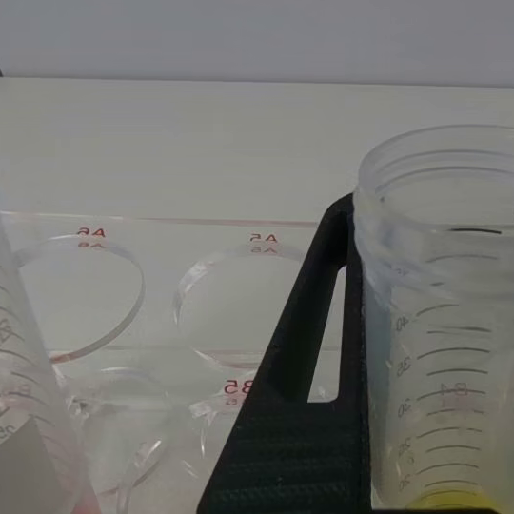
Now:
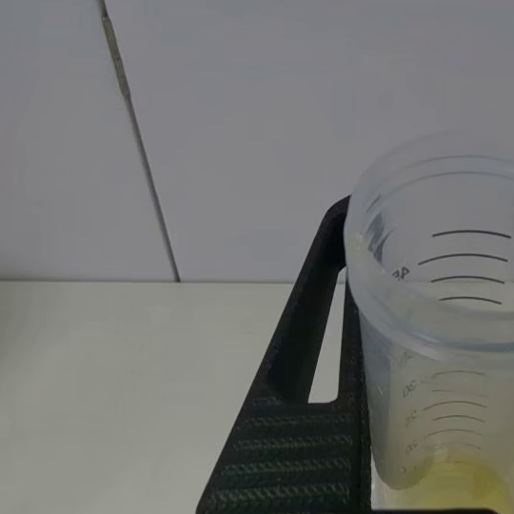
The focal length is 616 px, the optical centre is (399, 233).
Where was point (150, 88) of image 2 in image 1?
out of view
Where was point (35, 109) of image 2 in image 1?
out of view
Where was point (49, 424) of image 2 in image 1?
out of view
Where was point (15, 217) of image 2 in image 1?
out of view
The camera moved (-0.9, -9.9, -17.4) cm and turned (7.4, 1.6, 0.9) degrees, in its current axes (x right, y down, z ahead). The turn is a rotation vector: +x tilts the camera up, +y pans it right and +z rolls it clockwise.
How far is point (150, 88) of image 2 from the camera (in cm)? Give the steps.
Match in image 1: out of view, so can't triangulate
Depth ≈ 34.9 cm
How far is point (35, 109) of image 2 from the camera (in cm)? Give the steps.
Match in image 1: out of view, so can't triangulate
Depth ≈ 35.4 cm
